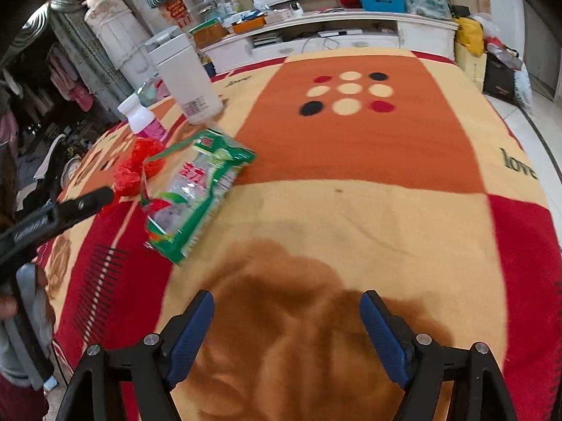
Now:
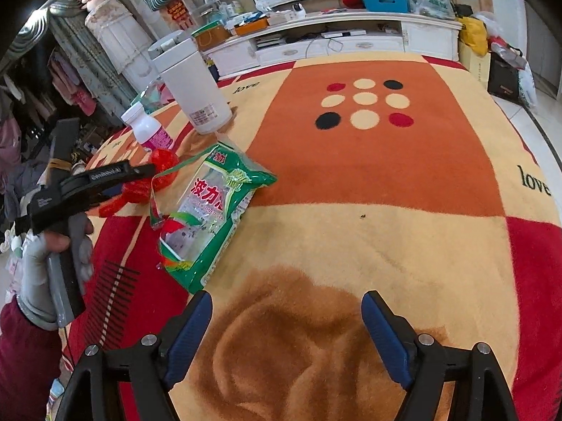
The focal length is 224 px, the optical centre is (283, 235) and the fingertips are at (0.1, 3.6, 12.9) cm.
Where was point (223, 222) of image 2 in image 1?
[205, 198]
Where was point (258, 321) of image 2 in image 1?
[236, 291]
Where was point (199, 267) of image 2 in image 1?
[180, 238]
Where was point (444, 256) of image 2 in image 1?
[422, 229]
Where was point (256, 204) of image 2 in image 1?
[239, 183]
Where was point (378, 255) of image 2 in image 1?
[354, 227]
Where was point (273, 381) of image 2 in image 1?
[247, 351]
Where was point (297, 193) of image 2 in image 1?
[277, 172]
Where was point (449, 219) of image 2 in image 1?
[426, 194]
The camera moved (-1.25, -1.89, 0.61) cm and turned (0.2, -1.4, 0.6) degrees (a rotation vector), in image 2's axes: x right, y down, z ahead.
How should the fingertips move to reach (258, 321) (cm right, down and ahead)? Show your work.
In image 1: (236, 291)
Lens distortion: too large to triangulate
Depth by eye ≈ 14.4 cm
Right of the camera ≈ -1.7 cm
Down from the camera ≈ 5.9 cm
From the fingertips = (right, down, depth) - fingertips = (-1.7, 5.9, 14.4) - (0.1, 3.6, 12.9) = (-1.8, 2.3, 1.5) cm
Would closing now pinch that exact spot? no
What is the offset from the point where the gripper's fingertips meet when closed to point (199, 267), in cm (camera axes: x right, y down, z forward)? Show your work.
In image 1: (180, 238)
Lens distortion: too large to triangulate
Depth by eye ≈ 15.0 cm
Right of the camera ≈ -5.9 cm
Down from the camera ≈ 2.3 cm
From the fingertips = (right, down, depth) - fingertips = (-5.9, 2.3, 15.0) - (0.1, 3.6, 12.9) = (-6.0, -1.3, 2.1) cm
Would closing now pinch that exact spot? no
